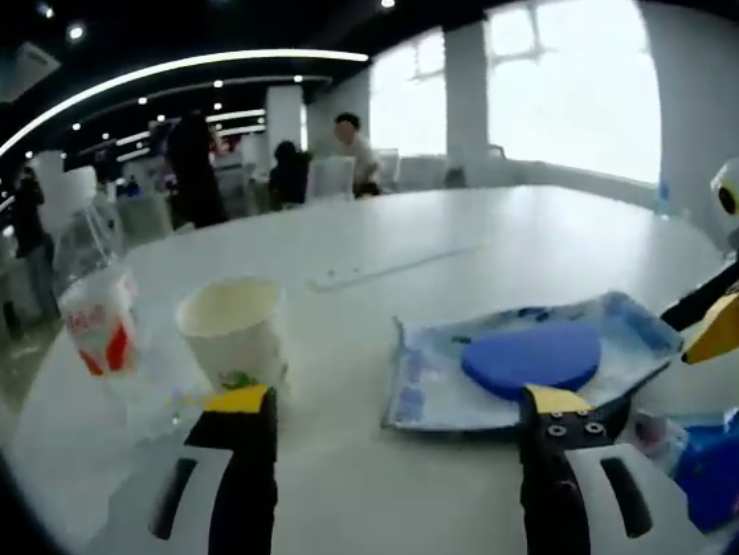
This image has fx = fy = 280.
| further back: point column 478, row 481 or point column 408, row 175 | point column 408, row 175 |
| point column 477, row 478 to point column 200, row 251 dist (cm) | 61.0 |
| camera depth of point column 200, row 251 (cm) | 52.5 |
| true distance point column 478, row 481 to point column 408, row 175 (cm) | 271.4 |
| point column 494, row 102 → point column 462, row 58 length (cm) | 70.8 |
